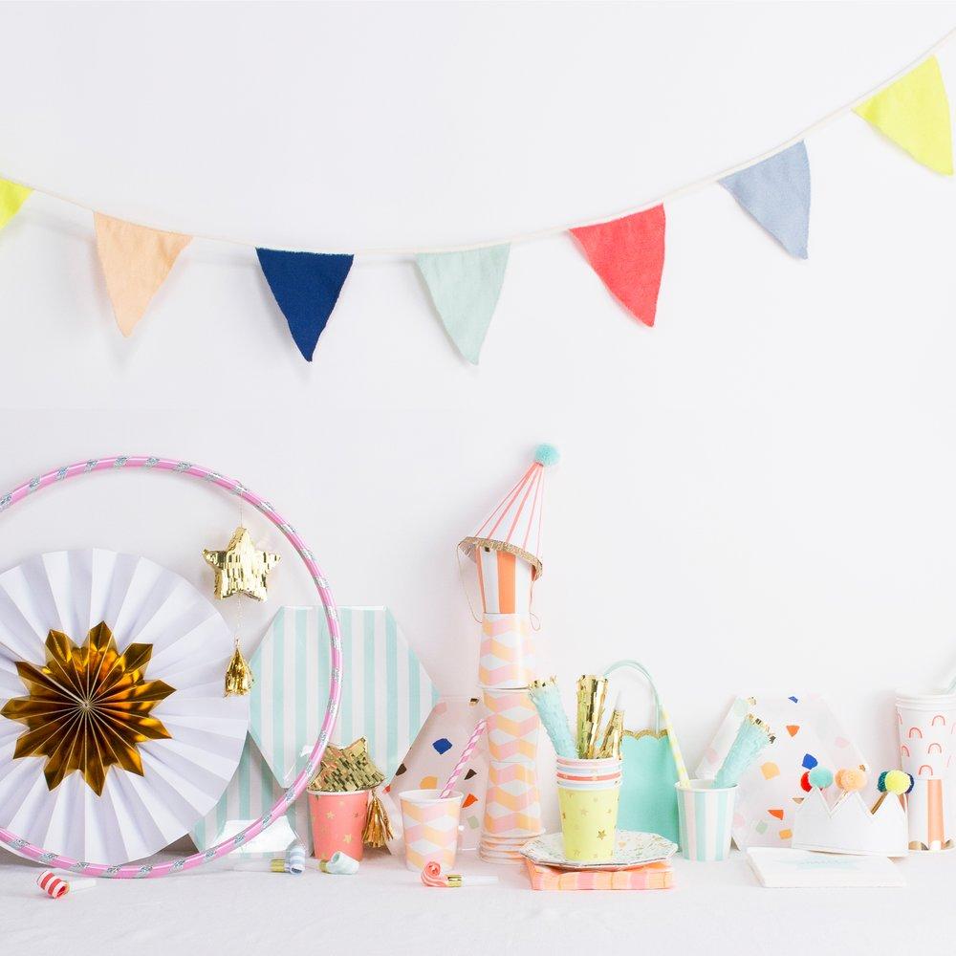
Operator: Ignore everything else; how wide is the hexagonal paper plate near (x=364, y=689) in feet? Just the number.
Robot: 0.7
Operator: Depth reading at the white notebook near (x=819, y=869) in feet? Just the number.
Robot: 5.7
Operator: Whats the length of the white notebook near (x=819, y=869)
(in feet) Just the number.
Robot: 0.5
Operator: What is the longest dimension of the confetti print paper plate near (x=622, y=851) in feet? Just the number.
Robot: 0.6
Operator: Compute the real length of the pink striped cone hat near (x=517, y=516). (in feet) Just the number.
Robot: 0.5
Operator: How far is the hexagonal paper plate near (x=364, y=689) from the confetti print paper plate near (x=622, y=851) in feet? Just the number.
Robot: 1.2
